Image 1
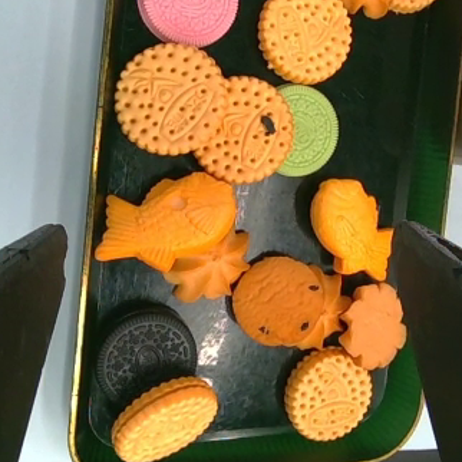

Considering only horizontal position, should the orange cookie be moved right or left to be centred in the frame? left
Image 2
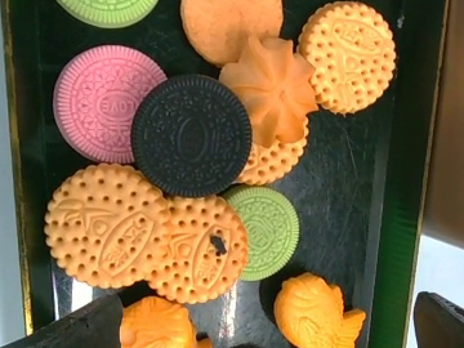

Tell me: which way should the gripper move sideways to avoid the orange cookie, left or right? left
